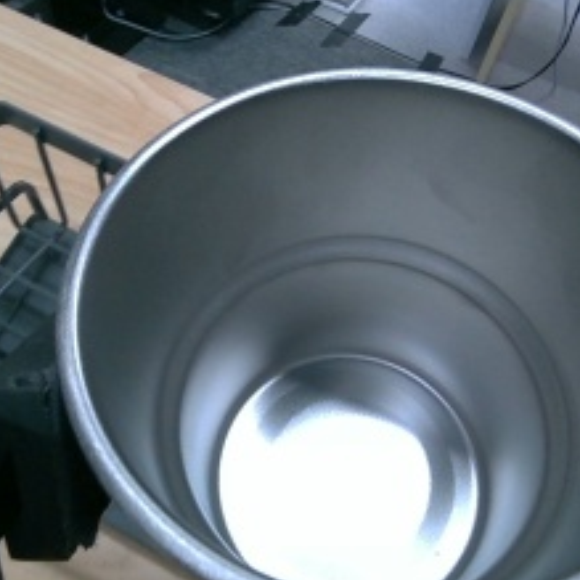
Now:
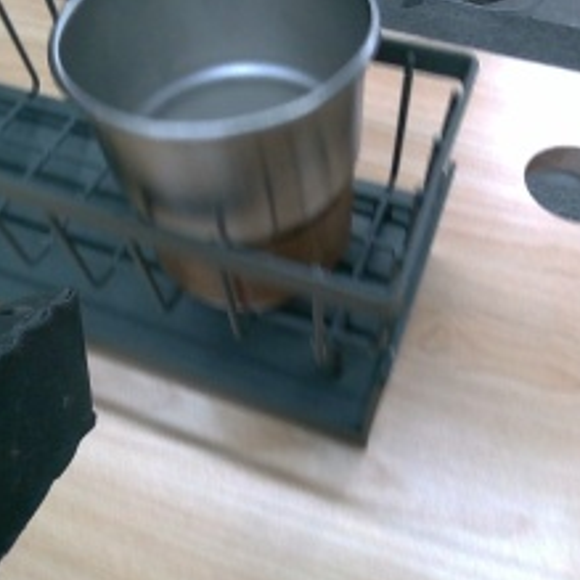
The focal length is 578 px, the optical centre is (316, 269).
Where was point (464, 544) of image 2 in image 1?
out of view
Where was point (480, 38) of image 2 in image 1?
hidden
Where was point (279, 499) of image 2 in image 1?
out of view
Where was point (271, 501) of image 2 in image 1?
out of view
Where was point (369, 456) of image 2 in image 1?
out of view
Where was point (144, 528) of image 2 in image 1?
out of view
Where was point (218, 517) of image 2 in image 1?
out of view
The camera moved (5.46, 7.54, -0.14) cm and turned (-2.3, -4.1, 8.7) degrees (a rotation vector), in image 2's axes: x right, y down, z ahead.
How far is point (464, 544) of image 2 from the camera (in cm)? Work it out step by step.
In image 1: out of view, so can't triangulate
Estimated depth ≈ 19.2 cm
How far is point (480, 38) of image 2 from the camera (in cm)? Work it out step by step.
In image 1: hidden, so can't triangulate
Estimated depth ≈ 137.5 cm
